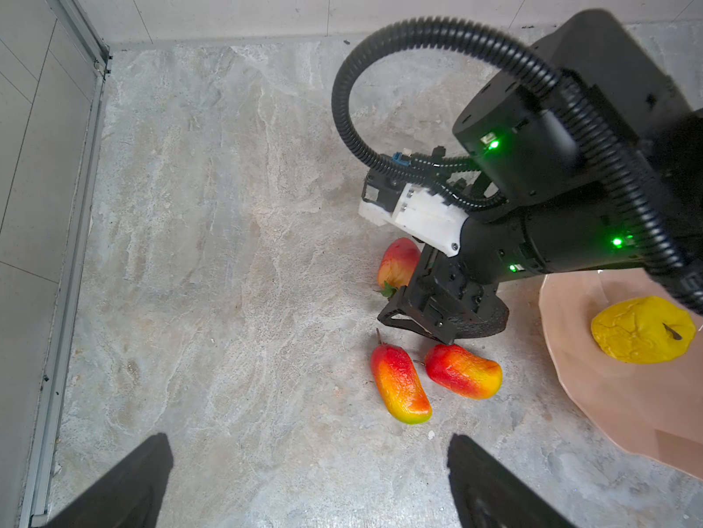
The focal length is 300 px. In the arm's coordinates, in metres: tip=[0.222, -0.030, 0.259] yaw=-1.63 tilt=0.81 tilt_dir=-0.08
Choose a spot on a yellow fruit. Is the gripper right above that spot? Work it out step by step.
Yellow fruit: pixel (631, 334)
Spot straight below the gripper: (305, 401)
Error right in the image ≈ 0.359 m
Error up in the image ≈ 0.062 m
Image right, in the arm's axes = (cos(yaw), sin(yaw)) = (cos(-1.63), sin(-1.63)) = (-0.059, -0.998)
Image up, in the arm's axes = (-sin(yaw), cos(yaw)) = (0.998, -0.059)
Move = error right × image right + error up × image up = 0.359 × (-0.059, -0.998) + 0.062 × (0.998, -0.059) = (0.041, -0.362) m
New position = tip + move = (0.222, -0.030) + (0.041, -0.362) = (0.263, -0.392) m
Distance to move = √(0.041² + (-0.362)²) = 0.364 m
Lined up (within 0.02 m)? 0.364 ≥ 0.02, so no
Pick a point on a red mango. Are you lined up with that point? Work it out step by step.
Red mango: pixel (464, 372)
Spot straight below the gripper: (305, 401)
Error right in the image ≈ 0.168 m
Error up in the image ≈ 0.026 m
Image right, in the arm's axes = (cos(yaw), sin(yaw)) = (cos(-1.63), sin(-1.63)) = (-0.059, -0.998)
Image up, in the arm's axes = (-sin(yaw), cos(yaw)) = (0.998, -0.059)
Move = error right × image right + error up × image up = 0.168 × (-0.059, -0.998) + 0.026 × (0.998, -0.059) = (0.016, -0.169) m
New position = tip + move = (0.222, -0.030) + (0.016, -0.169) = (0.238, -0.199) m
Distance to move = √(0.016² + (-0.169)²) = 0.170 m
Lined up (within 0.02 m)? 0.170 ≥ 0.02, so no
